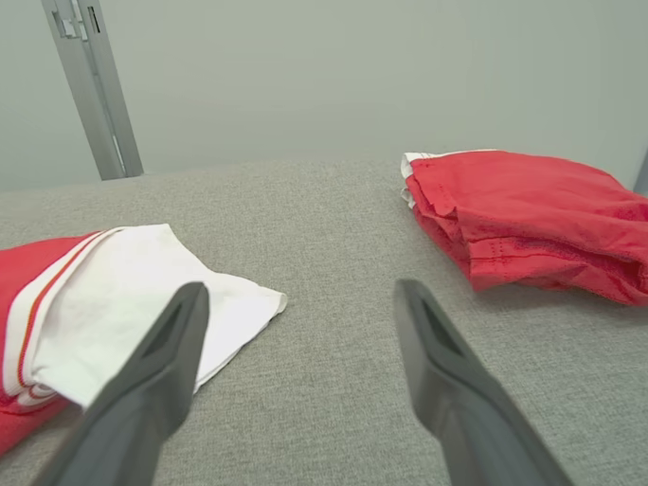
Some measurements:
the surface at x=565, y=212 distance to camera (cm) ... 26.5
the surface at x=297, y=392 depth value (cm) ... 22.3
camera distance difference the surface at x=333, y=82 vs the surface at x=348, y=386 (cm) ... 47.6
nearest pick (the surface at x=495, y=108, the surface at x=438, y=173) ... surface at x=438, y=173
